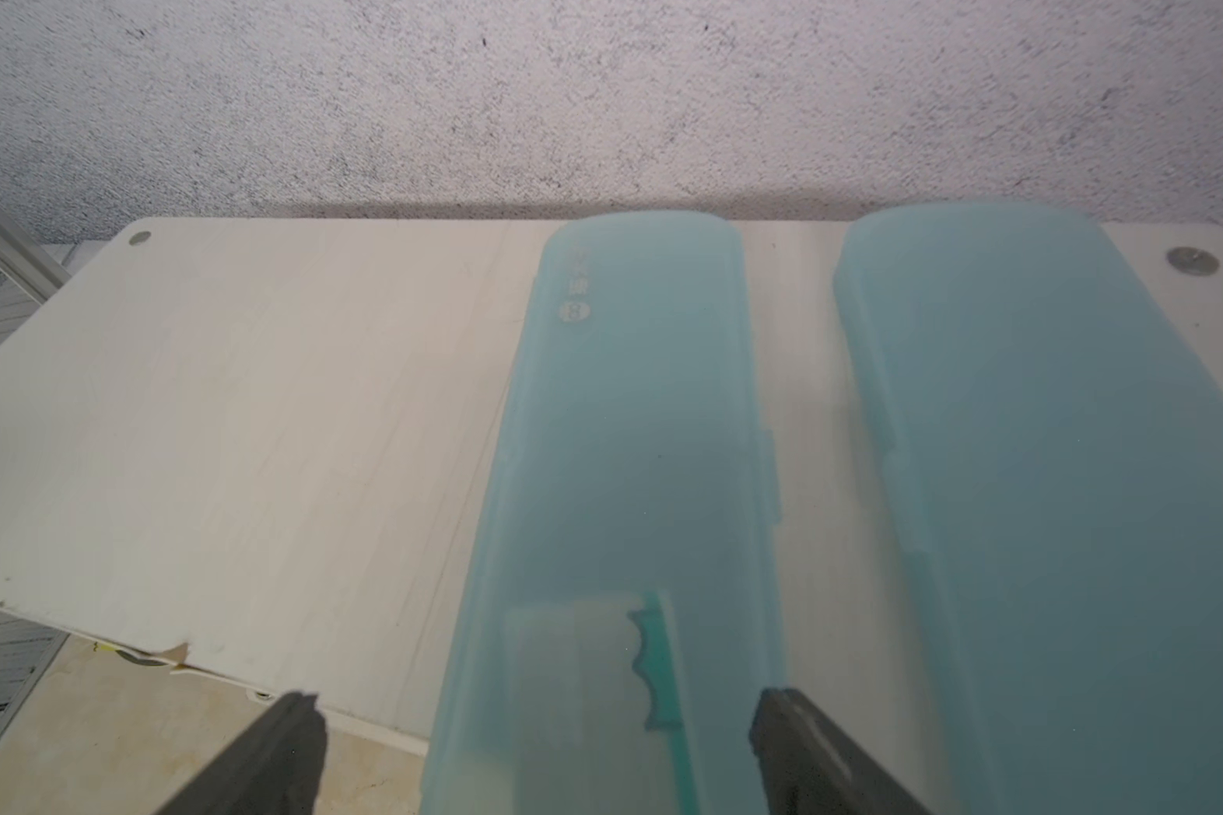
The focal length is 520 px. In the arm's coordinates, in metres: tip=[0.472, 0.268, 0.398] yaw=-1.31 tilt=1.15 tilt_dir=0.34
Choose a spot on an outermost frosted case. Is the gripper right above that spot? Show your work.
Outermost frosted case: at (619, 641)
Going straight down, the gripper lands at: (563, 724)
Offset right in the picture ≈ 0.013 m
Offset up in the picture ≈ 0.015 m
Picture right, in the arm's axes = (cos(yaw), sin(yaw)) = (cos(-1.31), sin(-1.31)) = (0.258, -0.966)
Picture up, in the arm's axes = (-sin(yaw), cos(yaw)) = (0.966, 0.258)
Move = offset right × picture right + offset up × picture up = 0.013 × (0.258, -0.966) + 0.015 × (0.966, 0.258) = (0.018, -0.009) m
Goal = tip + move = (0.472, 0.268) + (0.018, -0.009) = (0.490, 0.259) m
Length of the move = √(0.018² + (-0.009)²) = 0.02012 m
Lined up (within 0.02 m)? 0.02012 ≥ 0.02, so no
